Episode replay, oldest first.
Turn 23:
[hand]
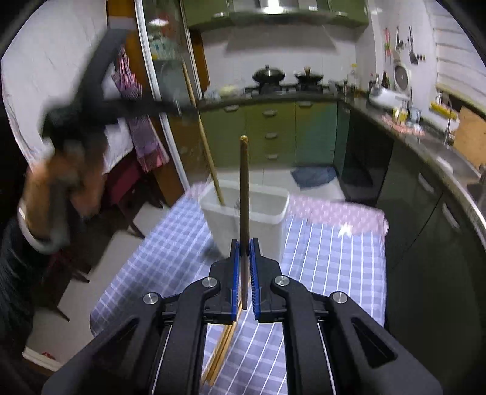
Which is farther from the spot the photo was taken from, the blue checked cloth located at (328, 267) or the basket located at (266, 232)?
Of the blue checked cloth located at (328, 267) and the basket located at (266, 232), the one sitting further away is the blue checked cloth.
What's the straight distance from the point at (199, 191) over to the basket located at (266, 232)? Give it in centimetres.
The Euclidean distance from the point at (199, 191) to the basket located at (266, 232) measures 37.5 cm.
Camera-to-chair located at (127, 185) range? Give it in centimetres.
The z-distance from the camera to the chair located at (127, 185) is 129.2 cm.
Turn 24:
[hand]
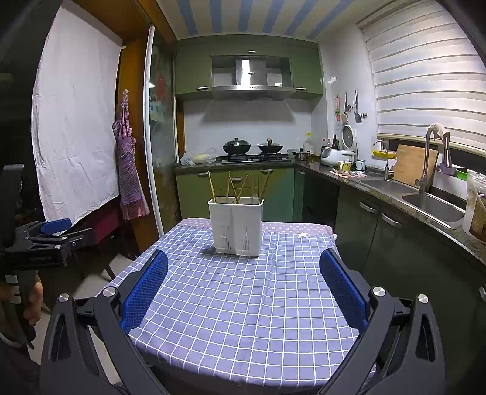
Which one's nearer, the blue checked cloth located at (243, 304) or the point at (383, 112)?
Depth-wise, of the blue checked cloth located at (243, 304) and the point at (383, 112), the nearer is the blue checked cloth located at (243, 304).
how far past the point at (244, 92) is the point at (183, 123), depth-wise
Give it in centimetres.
The point at (183, 123) is more remote from the camera than the point at (244, 92) by 32.2 cm.
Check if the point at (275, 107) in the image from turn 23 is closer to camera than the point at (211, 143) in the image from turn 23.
Yep.
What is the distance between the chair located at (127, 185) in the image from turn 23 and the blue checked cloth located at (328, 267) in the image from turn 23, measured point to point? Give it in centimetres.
Between the chair located at (127, 185) in the image from turn 23 and the blue checked cloth located at (328, 267) in the image from turn 23, the distance is 146.6 cm.
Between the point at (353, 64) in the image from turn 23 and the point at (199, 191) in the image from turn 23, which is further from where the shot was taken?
Of the point at (199, 191) in the image from turn 23 and the point at (353, 64) in the image from turn 23, the more distant from the viewpoint is the point at (353, 64) in the image from turn 23.
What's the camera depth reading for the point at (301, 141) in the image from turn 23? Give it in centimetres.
Measured from the camera, the point at (301, 141) in the image from turn 23 is 167.1 cm away.
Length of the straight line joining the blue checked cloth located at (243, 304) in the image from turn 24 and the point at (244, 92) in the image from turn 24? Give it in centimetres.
The blue checked cloth located at (243, 304) in the image from turn 24 and the point at (244, 92) in the image from turn 24 are 210.0 cm apart.
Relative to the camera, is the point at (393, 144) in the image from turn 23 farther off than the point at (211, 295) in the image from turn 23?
Yep.
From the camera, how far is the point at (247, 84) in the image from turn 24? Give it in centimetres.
The point at (247, 84) in the image from turn 24 is at a depth of 186.9 cm.
